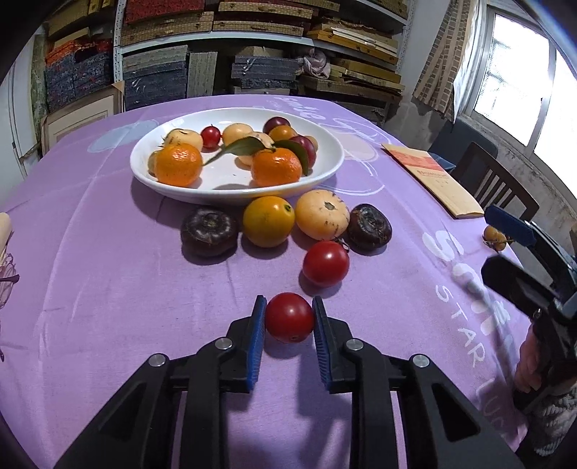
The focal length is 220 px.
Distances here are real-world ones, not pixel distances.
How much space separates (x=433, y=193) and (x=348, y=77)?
1288 millimetres

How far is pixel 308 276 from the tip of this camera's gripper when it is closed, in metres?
0.024

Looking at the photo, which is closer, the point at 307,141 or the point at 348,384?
the point at 348,384

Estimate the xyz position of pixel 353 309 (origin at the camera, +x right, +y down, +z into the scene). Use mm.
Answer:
(45, 45, 148)

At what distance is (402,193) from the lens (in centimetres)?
27.3

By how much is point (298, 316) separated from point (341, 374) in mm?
44

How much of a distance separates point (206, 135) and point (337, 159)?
6.36 inches

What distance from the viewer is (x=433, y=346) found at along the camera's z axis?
13.2 cm

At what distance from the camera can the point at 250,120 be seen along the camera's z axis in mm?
317

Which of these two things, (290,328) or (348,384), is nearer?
(348,384)

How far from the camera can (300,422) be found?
0.094 meters

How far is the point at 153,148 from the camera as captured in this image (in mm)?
223

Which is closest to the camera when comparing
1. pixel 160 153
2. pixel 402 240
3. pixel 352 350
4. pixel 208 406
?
pixel 208 406

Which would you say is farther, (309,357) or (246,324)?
(309,357)

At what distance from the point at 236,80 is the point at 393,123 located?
1.275 metres

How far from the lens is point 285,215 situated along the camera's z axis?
0.153 meters

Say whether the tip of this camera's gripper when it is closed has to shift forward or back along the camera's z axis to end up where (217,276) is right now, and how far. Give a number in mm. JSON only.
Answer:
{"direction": "forward", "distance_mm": 19}

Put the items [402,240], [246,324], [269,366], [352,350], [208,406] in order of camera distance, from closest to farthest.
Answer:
[208,406] < [352,350] < [246,324] < [269,366] < [402,240]

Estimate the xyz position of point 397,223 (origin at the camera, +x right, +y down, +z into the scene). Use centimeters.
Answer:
(11.8, -2.4, 22.3)

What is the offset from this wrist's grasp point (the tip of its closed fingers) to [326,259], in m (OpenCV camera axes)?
(0.023, -0.026, 0.010)

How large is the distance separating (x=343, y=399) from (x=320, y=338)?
0.183 ft

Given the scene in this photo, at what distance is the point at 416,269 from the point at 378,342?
0.088m

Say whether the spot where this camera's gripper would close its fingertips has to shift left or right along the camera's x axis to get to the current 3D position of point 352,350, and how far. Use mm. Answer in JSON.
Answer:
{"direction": "right", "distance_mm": 23}

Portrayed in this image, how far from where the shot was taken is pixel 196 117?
0.929 ft

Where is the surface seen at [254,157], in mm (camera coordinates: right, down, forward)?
(-32, -80, 189)

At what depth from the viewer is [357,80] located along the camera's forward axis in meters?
1.118

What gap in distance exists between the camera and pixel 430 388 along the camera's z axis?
4.9cm
